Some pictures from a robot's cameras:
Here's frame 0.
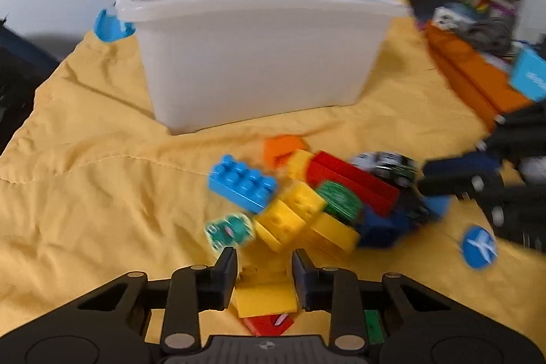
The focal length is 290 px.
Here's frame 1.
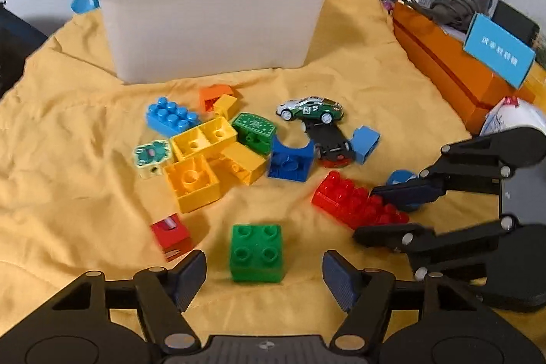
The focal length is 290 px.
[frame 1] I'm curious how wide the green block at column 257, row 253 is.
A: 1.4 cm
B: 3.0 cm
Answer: B
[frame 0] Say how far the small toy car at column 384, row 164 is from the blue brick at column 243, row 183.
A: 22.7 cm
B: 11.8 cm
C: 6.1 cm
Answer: B
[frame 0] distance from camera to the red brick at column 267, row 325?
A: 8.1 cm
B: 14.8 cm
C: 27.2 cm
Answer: B
